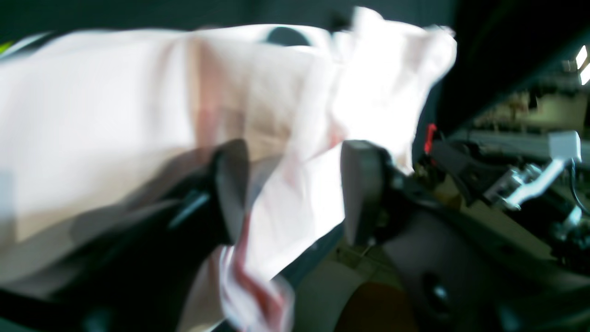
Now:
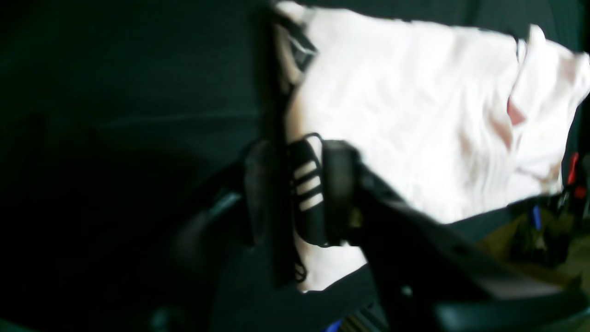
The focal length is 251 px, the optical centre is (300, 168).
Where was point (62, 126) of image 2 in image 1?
out of view
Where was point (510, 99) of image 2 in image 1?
[329, 111]
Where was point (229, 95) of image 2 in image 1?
out of view
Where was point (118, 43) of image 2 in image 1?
out of view
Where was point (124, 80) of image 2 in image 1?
out of view
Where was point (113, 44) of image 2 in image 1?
out of view
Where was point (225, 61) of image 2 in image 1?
out of view
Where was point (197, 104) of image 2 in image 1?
out of view
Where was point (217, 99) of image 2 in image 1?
out of view
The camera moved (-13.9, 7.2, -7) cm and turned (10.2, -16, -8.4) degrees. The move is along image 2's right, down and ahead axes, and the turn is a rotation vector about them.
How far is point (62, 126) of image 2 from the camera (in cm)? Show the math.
Match in image 1: out of view, so can't triangulate
Estimated depth ~ 10.4 cm
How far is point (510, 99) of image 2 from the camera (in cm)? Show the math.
Match in image 1: (329, 111)
Lens distortion: small
With the camera's turn undone = (329, 111) rotated by (-10.2, 16, 8.4) degrees = (408, 165)
Parallax in x = 408 - 510 = -102 px
Pixels from centre = 408 - 300 = 108 px
Depth = (focal length * move right - pixels from centre * move ahead) / parallax = (251 * (-13.9) - 108 * (-7)) / (-102) = (-3488.9 - (-756)) / (-102) = -2732.9 / (-102) = 26.8 cm
